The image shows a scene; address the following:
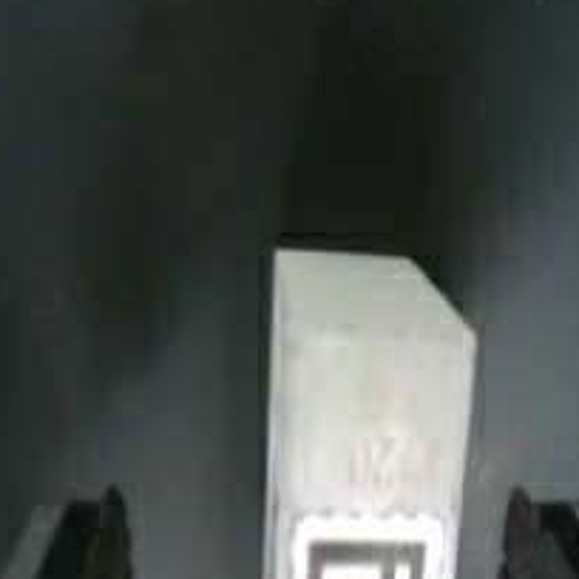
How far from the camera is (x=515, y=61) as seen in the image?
0.321ft

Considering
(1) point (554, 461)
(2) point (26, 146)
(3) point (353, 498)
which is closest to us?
(3) point (353, 498)

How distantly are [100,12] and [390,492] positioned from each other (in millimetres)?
75

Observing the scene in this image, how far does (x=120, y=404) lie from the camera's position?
0.327ft

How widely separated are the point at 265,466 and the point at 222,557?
17 millimetres

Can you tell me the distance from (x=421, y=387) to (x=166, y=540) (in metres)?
0.07

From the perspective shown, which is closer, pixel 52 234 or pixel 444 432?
pixel 444 432

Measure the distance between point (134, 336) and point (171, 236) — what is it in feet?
0.05

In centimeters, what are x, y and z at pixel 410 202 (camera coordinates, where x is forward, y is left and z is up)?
(10.0, -2.7, 1.1)

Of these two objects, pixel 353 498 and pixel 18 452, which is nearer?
pixel 353 498

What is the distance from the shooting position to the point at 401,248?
0.10m

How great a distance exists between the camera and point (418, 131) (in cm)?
9.8

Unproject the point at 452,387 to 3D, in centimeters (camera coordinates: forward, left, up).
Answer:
(6.9, -2.5, -0.8)

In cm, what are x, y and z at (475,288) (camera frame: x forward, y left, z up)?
(10.4, -4.3, 0.0)

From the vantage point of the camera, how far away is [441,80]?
97 mm

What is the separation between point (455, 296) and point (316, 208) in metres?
0.03

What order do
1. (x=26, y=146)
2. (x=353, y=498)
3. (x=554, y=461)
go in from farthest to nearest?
(x=554, y=461), (x=26, y=146), (x=353, y=498)

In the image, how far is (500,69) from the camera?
98 millimetres

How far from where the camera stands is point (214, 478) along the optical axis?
0.10 m

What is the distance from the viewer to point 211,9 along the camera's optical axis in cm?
9.1

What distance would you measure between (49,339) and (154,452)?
26 mm

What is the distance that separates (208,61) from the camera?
3.63 inches
